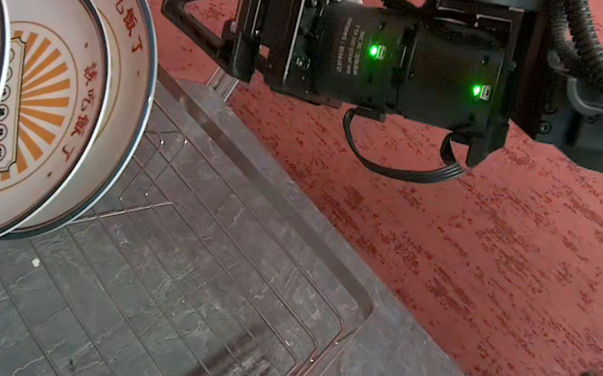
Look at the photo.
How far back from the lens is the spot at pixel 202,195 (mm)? ~577 mm
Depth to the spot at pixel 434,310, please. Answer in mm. ~757 mm
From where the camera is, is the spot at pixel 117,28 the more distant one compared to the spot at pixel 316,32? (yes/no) yes
